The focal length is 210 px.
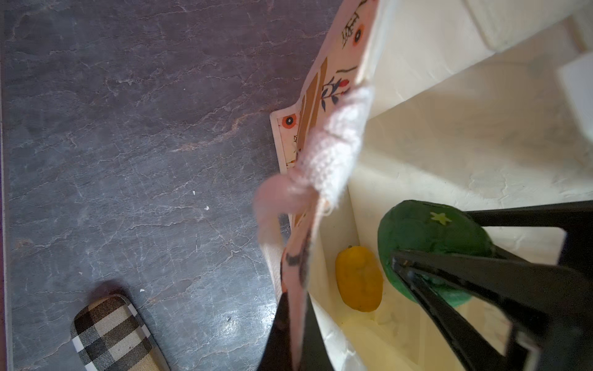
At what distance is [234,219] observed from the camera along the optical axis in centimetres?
31.8

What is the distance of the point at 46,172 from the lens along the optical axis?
0.947 feet

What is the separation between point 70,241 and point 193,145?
20.3cm

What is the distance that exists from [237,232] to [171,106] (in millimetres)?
205

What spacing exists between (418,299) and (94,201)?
39.7 centimetres

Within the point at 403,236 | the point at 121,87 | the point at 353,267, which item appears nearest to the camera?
the point at 403,236

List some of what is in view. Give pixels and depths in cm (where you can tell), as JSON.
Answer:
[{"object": "yellow fruit", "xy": [359, 279], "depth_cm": 28.0}, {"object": "white rope handle", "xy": [334, 150]}]

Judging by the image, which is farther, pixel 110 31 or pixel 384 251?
pixel 110 31

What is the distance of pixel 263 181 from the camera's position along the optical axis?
1.076 feet

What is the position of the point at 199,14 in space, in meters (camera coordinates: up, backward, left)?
(0.256, -0.335, 0.152)

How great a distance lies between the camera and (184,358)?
0.294m

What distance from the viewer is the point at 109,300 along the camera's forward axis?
0.268m

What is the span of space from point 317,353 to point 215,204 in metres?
0.284

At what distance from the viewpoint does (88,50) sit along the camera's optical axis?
0.308m

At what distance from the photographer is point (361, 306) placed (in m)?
0.280

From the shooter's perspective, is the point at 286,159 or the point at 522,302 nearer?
the point at 522,302

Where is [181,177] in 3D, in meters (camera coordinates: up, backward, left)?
(0.009, -0.312, 0.168)

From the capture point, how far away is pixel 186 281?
30.2cm
